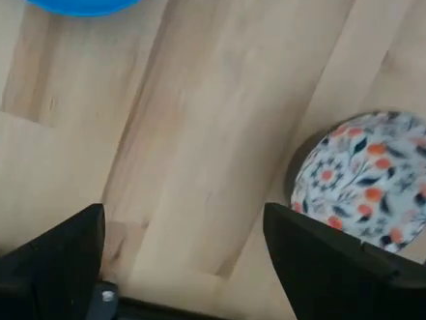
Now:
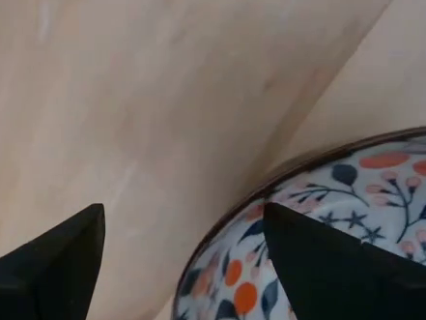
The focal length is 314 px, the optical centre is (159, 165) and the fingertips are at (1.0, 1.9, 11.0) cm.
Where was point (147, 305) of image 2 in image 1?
[239, 238]
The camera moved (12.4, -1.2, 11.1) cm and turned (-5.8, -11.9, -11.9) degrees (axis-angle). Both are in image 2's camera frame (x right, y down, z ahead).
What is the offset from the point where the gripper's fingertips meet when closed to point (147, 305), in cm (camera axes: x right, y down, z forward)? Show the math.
In image 1: (239, 238)
Lens distortion: small
Without the rotation = (239, 238) rotated by (5.8, 11.9, 11.9) degrees = (295, 232)
Disparity in x = 295 - 147 = 148 px
Pixels from centre = 295 - 159 = 136 px
Depth = (focal length * move right - pixels from centre * move ahead) / disparity = (314 * 12.4 - 136 * 11.1) / 148 = (3893.6 - 1509.6) / 148 = 2384 / 148 = 16.1 cm
Right of the camera = (x - centre x) * depth / focal length = (147 - 159) * 16.1 / 314 = -0.6 cm
Down from the camera = (y - centre y) * depth / focal length = (305 - 165) * 16.1 / 314 = 7.2 cm
From the fingertips = (right, down, depth) - fingertips = (-0.6, 7.2, 16.1) - (1.0, 1.9, 11.0) = (-1.6, 5.3, 5.1) cm
Is that point where the fingertips would close? no
